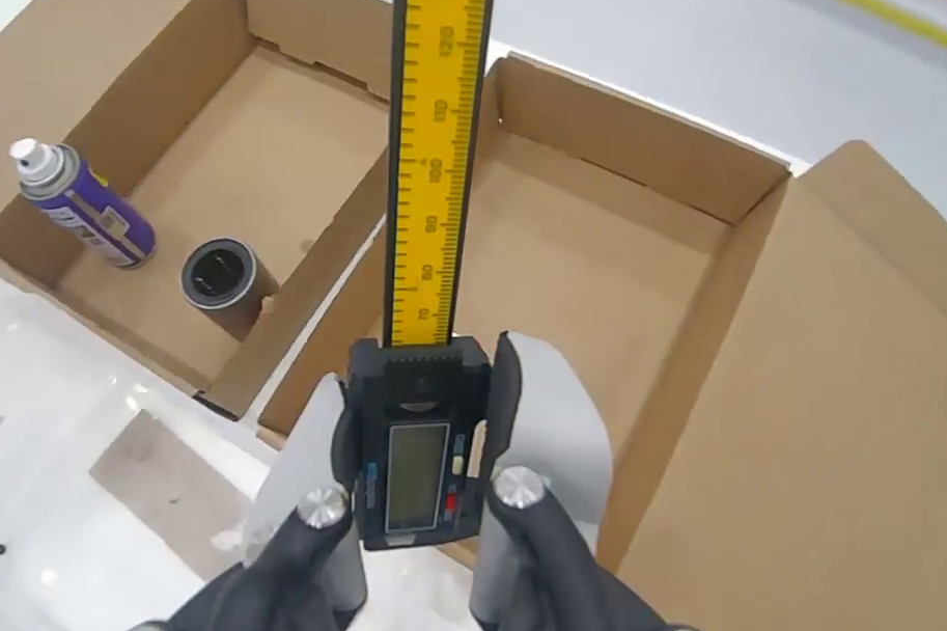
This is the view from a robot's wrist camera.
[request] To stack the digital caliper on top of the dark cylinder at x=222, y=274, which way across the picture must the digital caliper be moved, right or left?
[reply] left
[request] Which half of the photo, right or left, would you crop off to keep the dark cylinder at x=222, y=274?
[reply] right
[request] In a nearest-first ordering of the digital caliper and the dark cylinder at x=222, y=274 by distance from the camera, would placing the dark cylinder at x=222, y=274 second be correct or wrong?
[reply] correct
